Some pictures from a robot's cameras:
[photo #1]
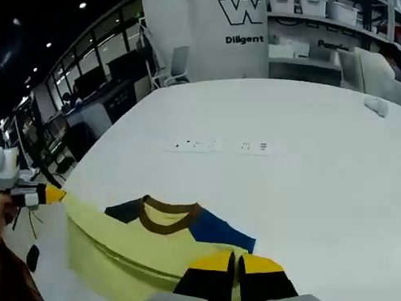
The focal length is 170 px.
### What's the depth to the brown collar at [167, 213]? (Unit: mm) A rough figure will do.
~298 mm

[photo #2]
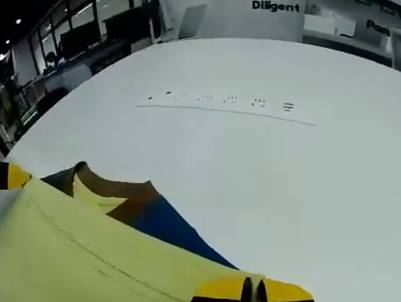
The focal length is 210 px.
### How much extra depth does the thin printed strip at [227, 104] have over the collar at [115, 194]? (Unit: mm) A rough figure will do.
~102 mm

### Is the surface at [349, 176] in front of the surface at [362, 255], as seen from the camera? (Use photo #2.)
no

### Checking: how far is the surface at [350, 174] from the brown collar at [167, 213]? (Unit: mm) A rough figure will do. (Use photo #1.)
~388 mm

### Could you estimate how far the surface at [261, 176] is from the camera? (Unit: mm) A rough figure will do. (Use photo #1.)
~317 mm

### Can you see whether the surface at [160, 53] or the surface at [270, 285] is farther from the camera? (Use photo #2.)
the surface at [160, 53]

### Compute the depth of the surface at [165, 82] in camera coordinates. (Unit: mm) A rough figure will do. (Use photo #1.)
~2321 mm

